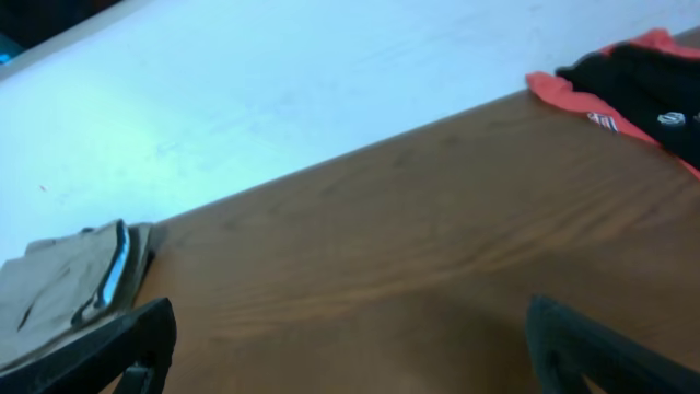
Estimate the depth separation of point <82, 180> relative to point <138, 44>. [millimeters] Return JSON. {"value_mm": 152}
